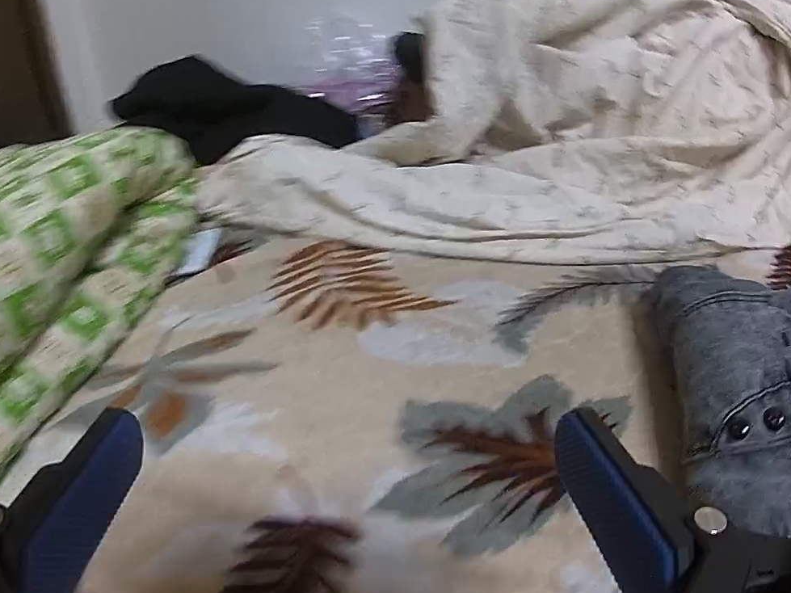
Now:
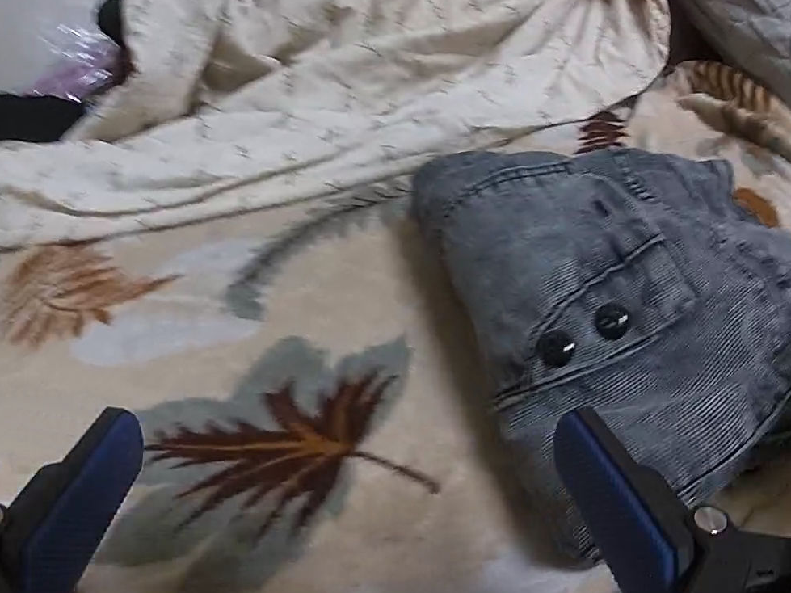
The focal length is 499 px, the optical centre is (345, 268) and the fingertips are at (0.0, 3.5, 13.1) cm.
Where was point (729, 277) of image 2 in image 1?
out of view
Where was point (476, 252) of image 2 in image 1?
[700, 349]
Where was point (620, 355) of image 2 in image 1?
[773, 442]
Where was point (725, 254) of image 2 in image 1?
out of view
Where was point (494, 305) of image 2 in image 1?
[705, 389]
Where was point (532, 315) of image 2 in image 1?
[728, 402]
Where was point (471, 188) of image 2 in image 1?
[704, 300]
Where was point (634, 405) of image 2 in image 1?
[772, 477]
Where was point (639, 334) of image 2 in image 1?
[787, 432]
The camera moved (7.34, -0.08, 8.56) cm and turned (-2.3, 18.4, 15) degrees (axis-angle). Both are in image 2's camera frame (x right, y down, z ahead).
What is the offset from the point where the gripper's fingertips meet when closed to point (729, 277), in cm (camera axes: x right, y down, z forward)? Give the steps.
Match in image 1: out of view, so can't triangulate
Depth by eye ≈ 16.0 cm
Right of the camera ≈ 15.8 cm
Down from the camera ≈ 0.4 cm
Offset = (right, down, depth) − fingertips = (15.8, 0.4, 16.0) − (0.0, 3.5, 13.1) = (15.8, -3.1, 2.9) cm
If I closed now, would that point be between the fingertips? no
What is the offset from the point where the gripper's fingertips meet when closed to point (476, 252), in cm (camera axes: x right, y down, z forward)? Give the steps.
Match in image 1: (700, 349)
Lens distortion: too large to triangulate
Depth by eye ≈ 21.3 cm
Right of the camera = (x − centre x) × depth / focal length = (476 − 345) × 21.3 / 499 = 5.6 cm
Down from the camera = (y − centre y) × depth / focal length = (252 − 268) × 21.3 / 499 = -0.7 cm
Offset = (right, down, depth) − fingertips = (5.6, -0.7, 21.3) − (0.0, 3.5, 13.1) = (5.6, -4.2, 8.2) cm
If I closed now, would that point be between the fingertips? no
